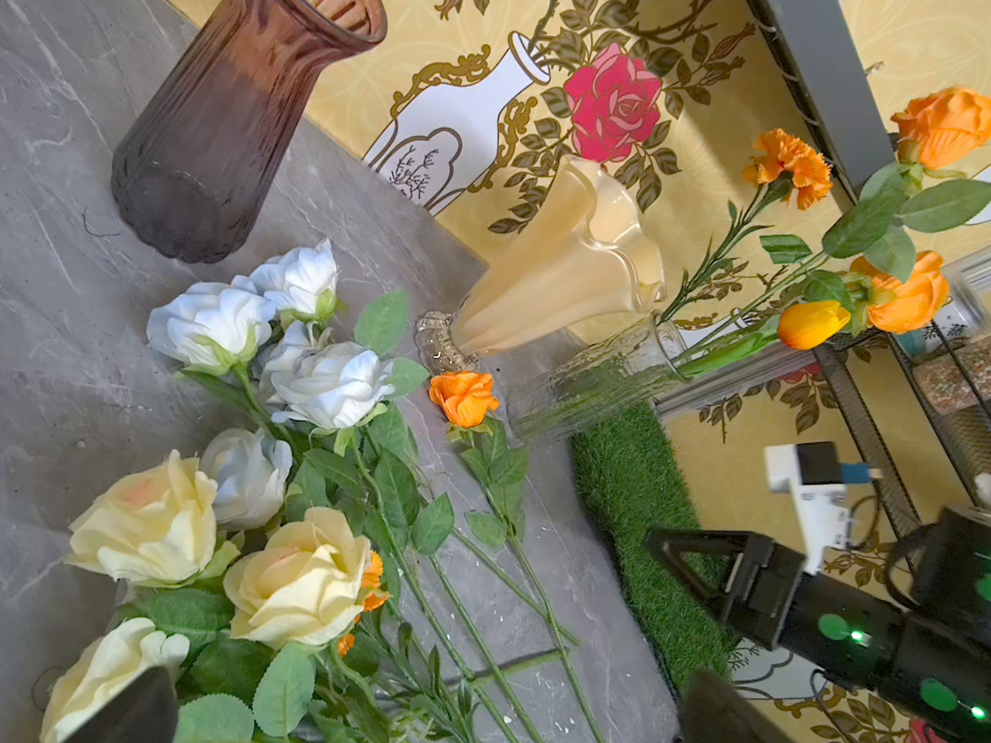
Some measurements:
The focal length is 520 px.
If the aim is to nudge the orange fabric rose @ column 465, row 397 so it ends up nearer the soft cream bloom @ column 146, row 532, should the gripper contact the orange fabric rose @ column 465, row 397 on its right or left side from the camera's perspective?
right
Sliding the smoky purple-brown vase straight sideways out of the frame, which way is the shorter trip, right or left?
left
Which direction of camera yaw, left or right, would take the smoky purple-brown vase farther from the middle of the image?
right
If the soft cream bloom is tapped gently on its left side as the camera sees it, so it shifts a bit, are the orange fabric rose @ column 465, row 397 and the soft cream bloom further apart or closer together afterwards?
closer together
